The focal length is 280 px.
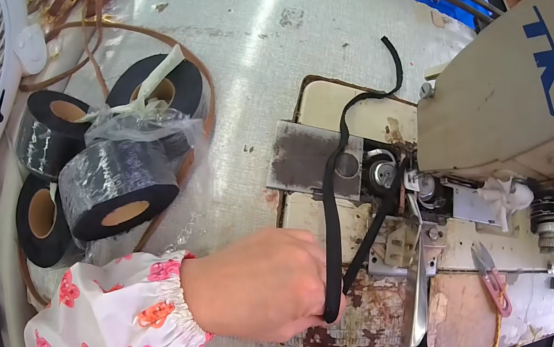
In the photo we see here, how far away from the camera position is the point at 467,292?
0.759 ft

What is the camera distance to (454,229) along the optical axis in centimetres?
24.9

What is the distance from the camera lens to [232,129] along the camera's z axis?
255mm

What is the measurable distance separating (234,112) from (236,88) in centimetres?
2.6

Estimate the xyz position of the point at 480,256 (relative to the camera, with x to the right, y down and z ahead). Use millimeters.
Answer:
(221, 88, 240)

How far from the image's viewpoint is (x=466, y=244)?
246 mm

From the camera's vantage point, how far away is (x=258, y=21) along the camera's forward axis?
11.42 inches

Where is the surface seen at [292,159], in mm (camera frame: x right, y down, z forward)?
(13, -13, 249)

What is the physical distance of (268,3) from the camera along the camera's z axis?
0.977 feet

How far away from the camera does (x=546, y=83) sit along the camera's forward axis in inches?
2.98

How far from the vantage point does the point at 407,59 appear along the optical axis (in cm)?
30.0

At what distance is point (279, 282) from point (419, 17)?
39.1 centimetres

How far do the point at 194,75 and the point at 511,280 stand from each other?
418 millimetres

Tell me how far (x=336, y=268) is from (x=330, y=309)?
2.6 centimetres

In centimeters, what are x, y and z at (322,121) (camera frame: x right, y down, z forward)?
(4.2, -4.9, 26.3)

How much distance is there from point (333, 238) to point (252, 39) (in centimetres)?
22.4

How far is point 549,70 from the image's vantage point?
7.3 cm
